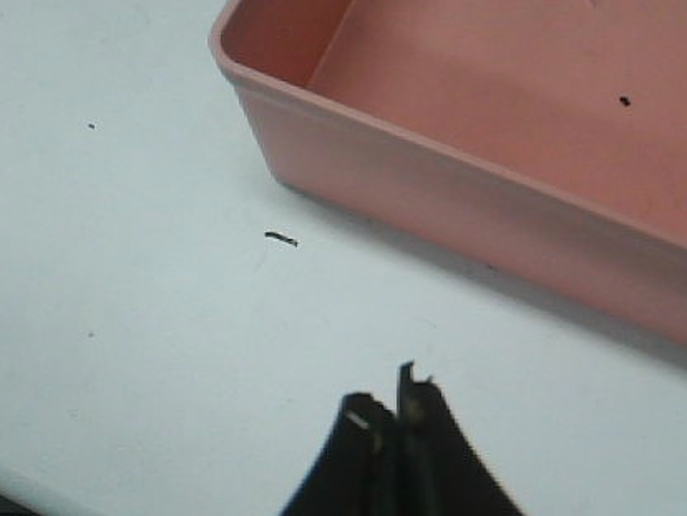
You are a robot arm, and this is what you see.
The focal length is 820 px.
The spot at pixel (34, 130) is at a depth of 14.9 in.
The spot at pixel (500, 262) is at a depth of 13.5 in.
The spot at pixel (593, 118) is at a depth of 14.9 in.
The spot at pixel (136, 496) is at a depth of 12.8 in.
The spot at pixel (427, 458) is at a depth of 3.6 in.
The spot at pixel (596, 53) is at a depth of 15.3 in.
